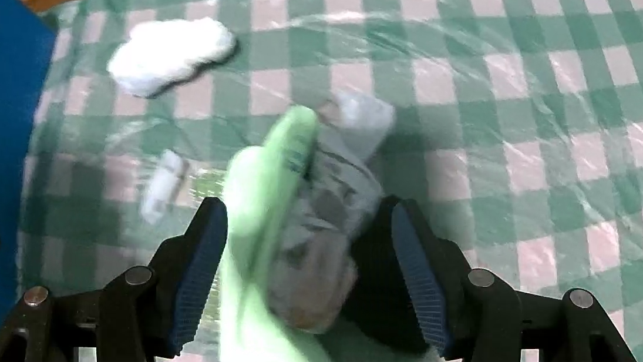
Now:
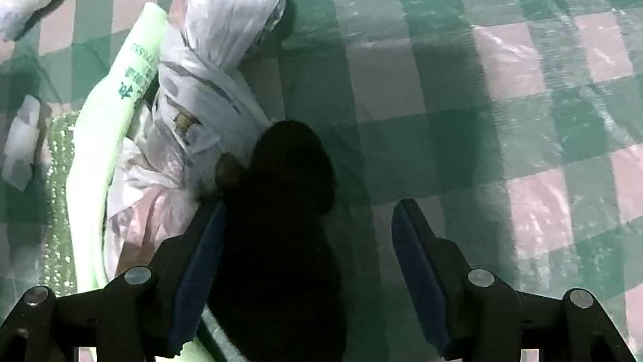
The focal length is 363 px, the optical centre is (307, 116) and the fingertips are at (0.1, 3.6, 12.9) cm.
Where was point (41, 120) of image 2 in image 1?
[183, 172]
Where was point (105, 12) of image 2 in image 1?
[244, 96]
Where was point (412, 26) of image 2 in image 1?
[466, 140]
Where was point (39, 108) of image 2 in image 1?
[181, 161]
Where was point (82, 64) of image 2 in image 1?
[222, 133]
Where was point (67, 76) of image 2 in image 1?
[206, 140]
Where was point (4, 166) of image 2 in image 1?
[144, 203]
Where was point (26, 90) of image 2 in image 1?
[163, 143]
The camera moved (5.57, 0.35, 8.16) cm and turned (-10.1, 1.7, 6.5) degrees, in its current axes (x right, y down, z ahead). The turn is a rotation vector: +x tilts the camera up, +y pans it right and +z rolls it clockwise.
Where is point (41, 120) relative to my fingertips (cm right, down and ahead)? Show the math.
In image 1: (183, 172)
Lens distortion: too large to triangulate
Depth ≈ 16.8 cm
Right of the camera ≈ -15.3 cm
Down from the camera ≈ 0.2 cm
Offset = (right, down, depth) - fingertips = (-15.3, 0.2, 16.8) - (0.1, 3.6, 12.9) = (-15.4, -3.4, 3.9) cm
Would closing now pinch that exact spot? no
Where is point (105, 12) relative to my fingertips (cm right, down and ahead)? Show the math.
In image 1: (244, 96)
Lens distortion: too large to triangulate
Depth ≈ 17.7 cm
Right of the camera ≈ -11.5 cm
Down from the camera ≈ -5.9 cm
Offset = (right, down, depth) - fingertips = (-11.5, -5.9, 17.7) - (0.1, 3.6, 12.9) = (-11.6, -9.5, 4.8) cm
Would closing now pinch that exact spot? no
